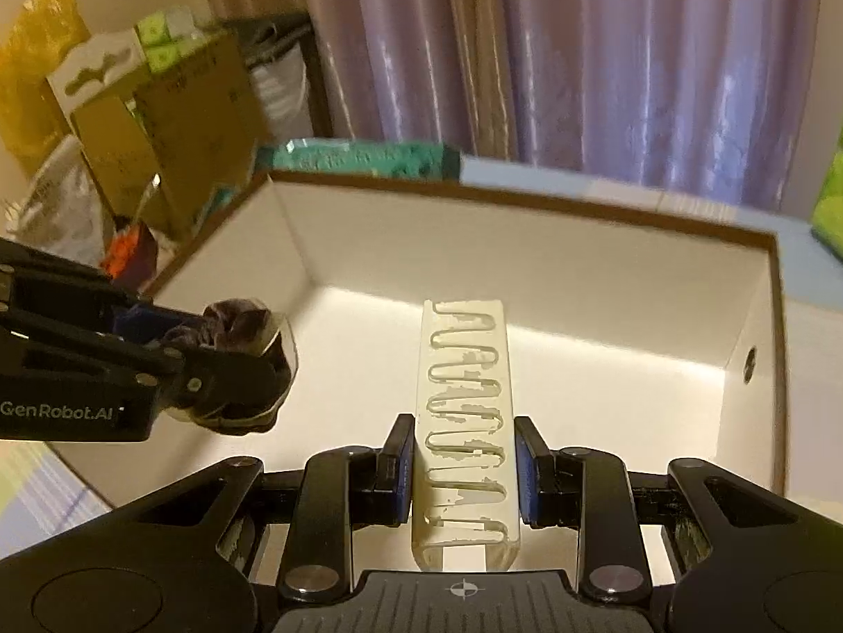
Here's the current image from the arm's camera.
I'm about to grab the white slotted rack. How wide is it (inches)? Digits only. 0.9
